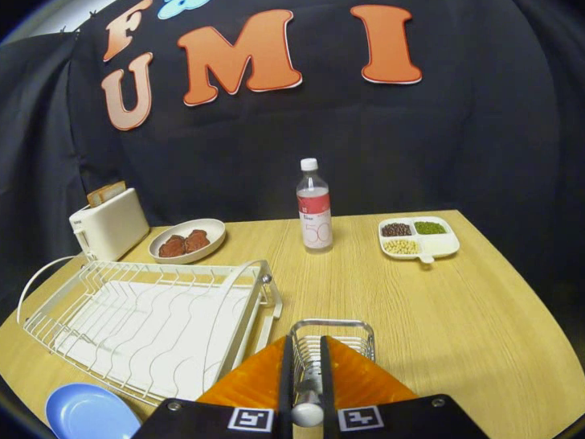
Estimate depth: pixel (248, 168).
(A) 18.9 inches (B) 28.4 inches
B

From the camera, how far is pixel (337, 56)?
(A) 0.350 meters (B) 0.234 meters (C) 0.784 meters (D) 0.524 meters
D

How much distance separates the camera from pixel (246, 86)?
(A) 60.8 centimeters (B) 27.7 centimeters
A

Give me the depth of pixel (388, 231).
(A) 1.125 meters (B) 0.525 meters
B

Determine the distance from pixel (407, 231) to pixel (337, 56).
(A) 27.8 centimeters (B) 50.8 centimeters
B

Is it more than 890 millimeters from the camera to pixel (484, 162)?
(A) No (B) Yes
A

